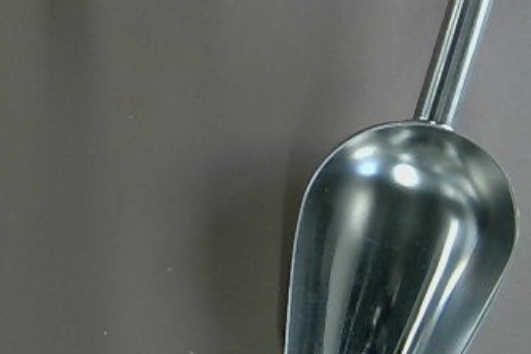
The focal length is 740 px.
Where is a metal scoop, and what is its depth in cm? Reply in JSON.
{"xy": [405, 238], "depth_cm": 34.5}
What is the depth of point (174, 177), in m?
0.367
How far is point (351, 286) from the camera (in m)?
0.344
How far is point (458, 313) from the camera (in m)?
0.340
